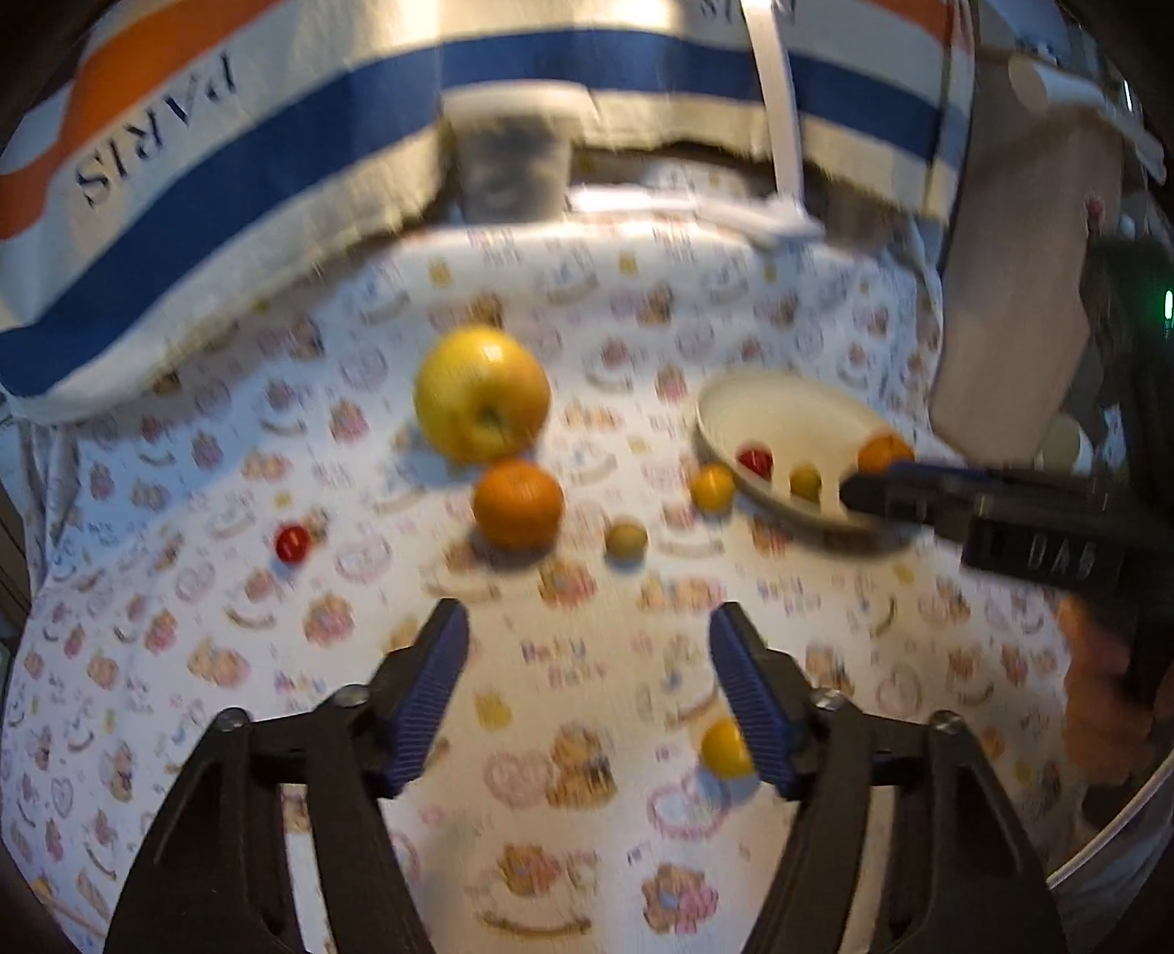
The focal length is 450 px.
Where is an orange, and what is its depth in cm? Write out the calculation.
Position in the image: (515, 494)
Endpoints: (506, 550), (528, 461)
Size in pixels = √((528 - 506)² + (550 - 461)²) = 92 px
Real size ≈ 5.0 cm
Depth = focal length · real size / size in pixels = 450 · 5.0 / 92 = 24.5 cm
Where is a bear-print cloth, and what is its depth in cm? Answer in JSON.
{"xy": [564, 809], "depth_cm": 15.0}
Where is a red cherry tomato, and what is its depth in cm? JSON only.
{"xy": [291, 544], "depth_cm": 22.2}
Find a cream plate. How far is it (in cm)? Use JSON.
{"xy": [808, 422], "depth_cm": 35.8}
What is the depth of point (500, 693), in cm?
18.8
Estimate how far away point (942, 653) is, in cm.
19.8
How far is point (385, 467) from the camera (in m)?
0.301
